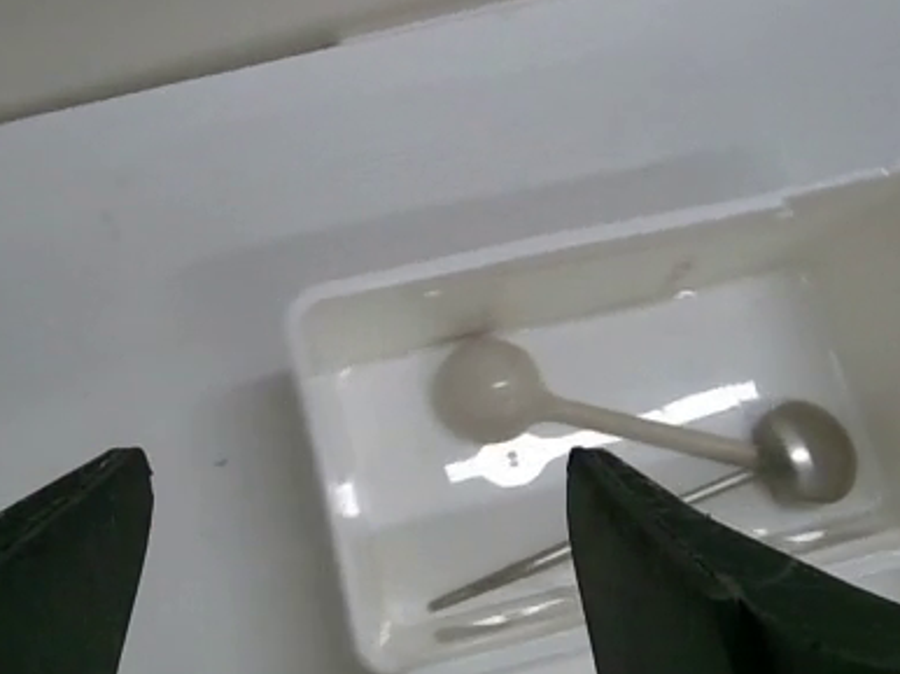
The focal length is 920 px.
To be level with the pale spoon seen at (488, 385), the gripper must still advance 6.4 inches.
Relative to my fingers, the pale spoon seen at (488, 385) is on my right.
